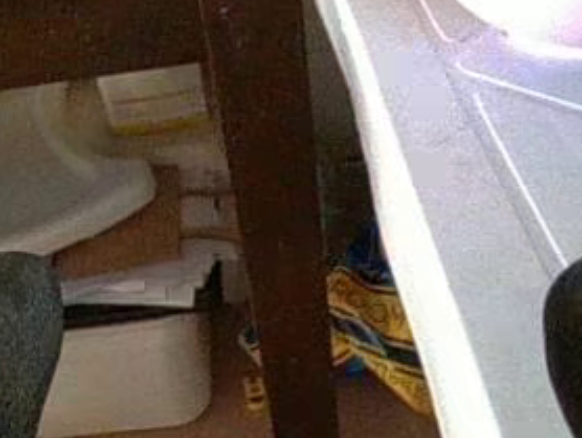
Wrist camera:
From where the picture was taken, point <505, 388> is about 7.0 inches away.
Comparing how far point <398, 151> and point <296, 95> are from the camera, the nearer is point <398, 151>.
Between point <155, 17> and point <143, 428>, the nearer to the camera turns out to be point <155, 17>.
Seen from the camera, point <11, 334> lies at a depth of 3.3 inches.
The distance between the lens and point <103, 424> is 40.5 inches.
